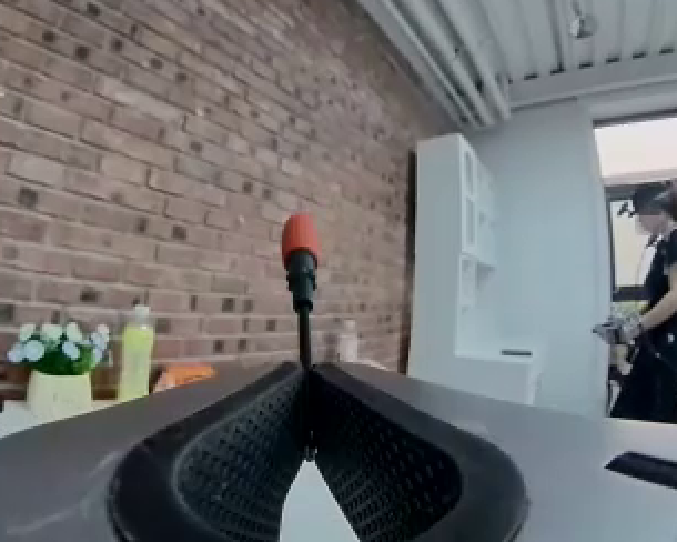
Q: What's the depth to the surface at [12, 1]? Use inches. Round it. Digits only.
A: 14
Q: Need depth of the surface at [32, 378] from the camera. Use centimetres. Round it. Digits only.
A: 48
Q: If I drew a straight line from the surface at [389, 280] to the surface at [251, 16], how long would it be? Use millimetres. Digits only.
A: 1324
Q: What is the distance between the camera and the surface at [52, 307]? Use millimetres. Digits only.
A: 556
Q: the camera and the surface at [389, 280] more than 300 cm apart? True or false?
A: false
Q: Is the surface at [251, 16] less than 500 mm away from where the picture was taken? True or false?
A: false
